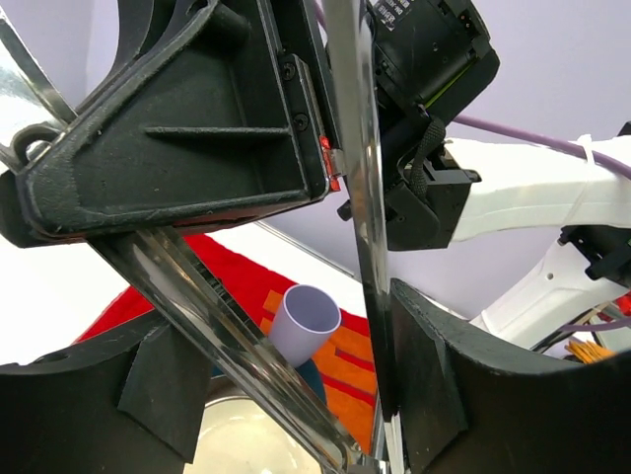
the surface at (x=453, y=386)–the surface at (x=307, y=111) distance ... 0.098m
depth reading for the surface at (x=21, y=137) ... 0.082m
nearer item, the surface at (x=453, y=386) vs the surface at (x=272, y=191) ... the surface at (x=453, y=386)
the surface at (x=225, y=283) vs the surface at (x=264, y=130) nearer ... the surface at (x=264, y=130)
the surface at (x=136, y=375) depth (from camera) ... 0.081m
